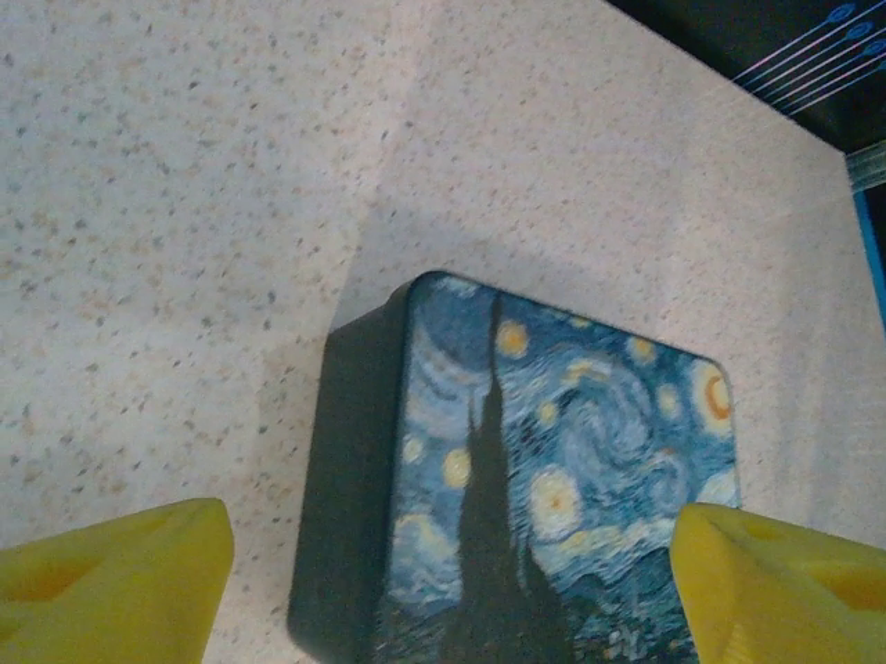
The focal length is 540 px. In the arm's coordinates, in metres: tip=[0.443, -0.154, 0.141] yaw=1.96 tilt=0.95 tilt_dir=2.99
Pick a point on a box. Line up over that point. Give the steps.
Box: at (554, 484)
Going straight down, the gripper lands at: (247, 511)
Gap right in the image ≈ 0.076 m
Gap up in the image ≈ 0.010 m
Image right, in the arm's axes = (cos(yaw), sin(yaw)) = (cos(1.96), sin(1.96)) = (-0.379, 0.925)
Image up, in the arm's axes = (-sin(yaw), cos(yaw)) = (-0.925, -0.379)
Move = gap right × image right + gap up × image up = 0.076 × (-0.379, 0.925) + 0.010 × (-0.925, -0.379) = (-0.038, 0.067) m
Target = tip + move = (0.443, -0.154) + (-0.038, 0.067) = (0.405, -0.087) m
Length of the move = √((-0.038)² + 0.067²) = 0.077 m
Lined up to begin with (within 0.02 m)? 0.077 ≥ 0.02, so no
